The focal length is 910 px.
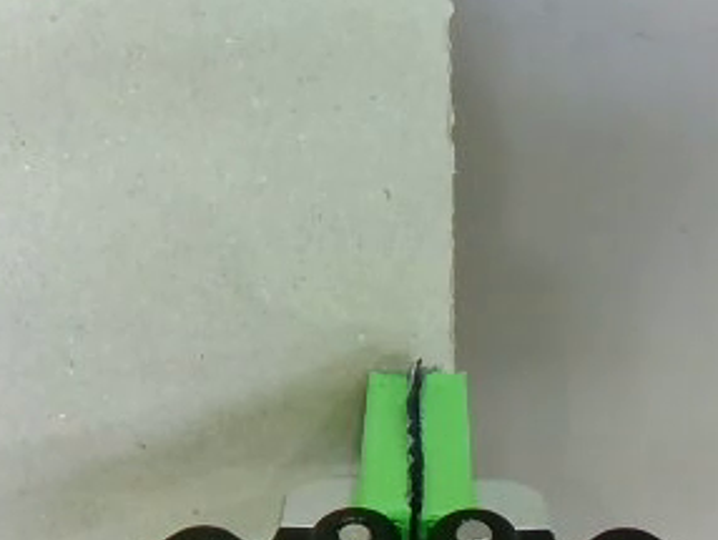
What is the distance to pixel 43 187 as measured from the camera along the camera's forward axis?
0.132 metres

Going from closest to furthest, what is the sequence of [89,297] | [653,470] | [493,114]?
[89,297] → [493,114] → [653,470]

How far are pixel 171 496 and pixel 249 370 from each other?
2.9 centimetres

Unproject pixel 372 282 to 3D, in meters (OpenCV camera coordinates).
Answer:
(0.002, 0.002, 0.151)

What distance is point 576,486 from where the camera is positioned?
23.0 cm

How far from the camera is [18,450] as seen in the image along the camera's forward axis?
0.147 metres

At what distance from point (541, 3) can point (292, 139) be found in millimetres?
77

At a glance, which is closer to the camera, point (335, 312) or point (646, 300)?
point (335, 312)

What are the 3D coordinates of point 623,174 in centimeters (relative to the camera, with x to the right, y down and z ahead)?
(6.0, -2.1, 19.9)

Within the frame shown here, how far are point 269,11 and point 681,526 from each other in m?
0.182

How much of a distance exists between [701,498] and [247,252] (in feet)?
0.508

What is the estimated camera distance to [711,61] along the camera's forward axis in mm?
189

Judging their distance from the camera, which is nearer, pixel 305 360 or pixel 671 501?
pixel 305 360

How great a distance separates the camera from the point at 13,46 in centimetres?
12.3

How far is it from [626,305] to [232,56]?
12.1 centimetres

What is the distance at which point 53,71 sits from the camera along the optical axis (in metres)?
0.126

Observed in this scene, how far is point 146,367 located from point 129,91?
4.6cm

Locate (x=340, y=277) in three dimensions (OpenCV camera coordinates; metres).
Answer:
(-0.003, 0.001, 0.149)

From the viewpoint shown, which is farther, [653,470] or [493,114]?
[653,470]

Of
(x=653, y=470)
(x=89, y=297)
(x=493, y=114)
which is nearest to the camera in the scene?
(x=89, y=297)

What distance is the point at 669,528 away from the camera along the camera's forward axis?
23.5cm

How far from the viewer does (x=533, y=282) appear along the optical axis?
210 mm

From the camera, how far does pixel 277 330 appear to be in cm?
15.0
